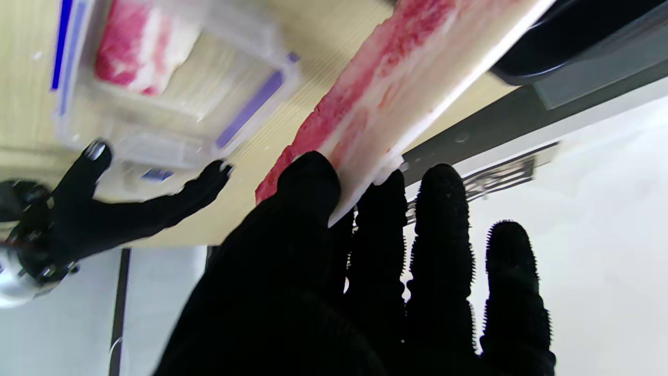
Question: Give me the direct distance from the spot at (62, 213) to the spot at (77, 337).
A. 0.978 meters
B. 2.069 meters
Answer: A.

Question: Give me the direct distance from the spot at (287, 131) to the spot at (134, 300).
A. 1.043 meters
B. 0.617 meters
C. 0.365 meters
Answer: A.

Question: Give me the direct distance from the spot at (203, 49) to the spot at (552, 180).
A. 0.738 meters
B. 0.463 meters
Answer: B.

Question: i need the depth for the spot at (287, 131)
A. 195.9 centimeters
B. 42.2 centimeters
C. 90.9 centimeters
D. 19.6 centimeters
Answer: B.

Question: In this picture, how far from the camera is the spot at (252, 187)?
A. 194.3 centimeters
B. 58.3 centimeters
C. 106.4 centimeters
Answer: B.

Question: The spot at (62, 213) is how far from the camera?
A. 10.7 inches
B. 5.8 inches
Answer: A.

